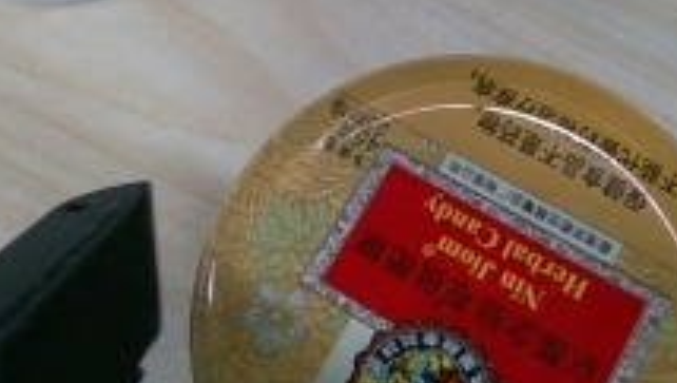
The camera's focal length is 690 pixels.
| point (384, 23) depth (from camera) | 4.7 inches |
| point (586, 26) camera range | 4.6 inches |
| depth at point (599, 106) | 3.5 inches |
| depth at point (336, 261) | 3.4 inches |
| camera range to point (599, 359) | 3.2 inches |
